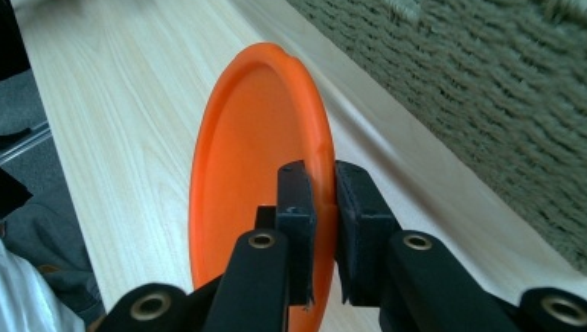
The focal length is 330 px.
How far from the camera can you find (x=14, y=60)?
42.91 inches

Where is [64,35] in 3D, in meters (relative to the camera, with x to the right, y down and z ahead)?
(-0.252, -0.144, 0.355)

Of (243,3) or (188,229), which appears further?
(243,3)

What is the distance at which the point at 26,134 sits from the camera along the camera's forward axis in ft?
3.940

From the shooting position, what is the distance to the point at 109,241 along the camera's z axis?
0.780ft

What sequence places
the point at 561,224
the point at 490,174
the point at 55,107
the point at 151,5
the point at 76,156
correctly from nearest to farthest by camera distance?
the point at 561,224
the point at 490,174
the point at 76,156
the point at 55,107
the point at 151,5

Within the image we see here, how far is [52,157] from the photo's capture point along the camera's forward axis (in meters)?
1.159

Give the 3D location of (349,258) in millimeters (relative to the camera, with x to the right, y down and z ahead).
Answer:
(13, 21, 77)

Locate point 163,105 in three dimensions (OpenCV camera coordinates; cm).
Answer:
(-11.3, -5.2, 28.5)

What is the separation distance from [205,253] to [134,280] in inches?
2.17

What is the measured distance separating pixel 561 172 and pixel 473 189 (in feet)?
0.188

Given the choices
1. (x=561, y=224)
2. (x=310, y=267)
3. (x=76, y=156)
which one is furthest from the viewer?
(x=76, y=156)

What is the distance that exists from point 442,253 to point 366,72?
0.217 m

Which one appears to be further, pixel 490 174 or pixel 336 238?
pixel 490 174

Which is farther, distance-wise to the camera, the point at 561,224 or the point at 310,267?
the point at 561,224

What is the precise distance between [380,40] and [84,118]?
0.262m

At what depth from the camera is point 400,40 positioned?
0.664ft

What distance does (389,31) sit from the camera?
0.207 m

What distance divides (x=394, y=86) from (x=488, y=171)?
0.084 meters

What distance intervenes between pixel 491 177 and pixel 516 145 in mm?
34

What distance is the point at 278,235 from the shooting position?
72 mm

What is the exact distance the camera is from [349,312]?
7.51 inches

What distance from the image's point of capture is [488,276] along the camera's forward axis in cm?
18.7
